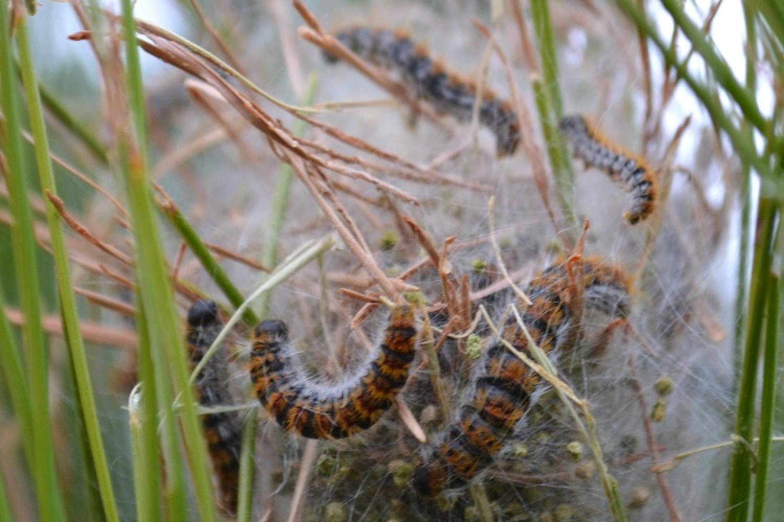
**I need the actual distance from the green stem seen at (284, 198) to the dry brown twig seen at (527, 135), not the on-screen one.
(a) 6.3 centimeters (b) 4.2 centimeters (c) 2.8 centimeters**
(c)

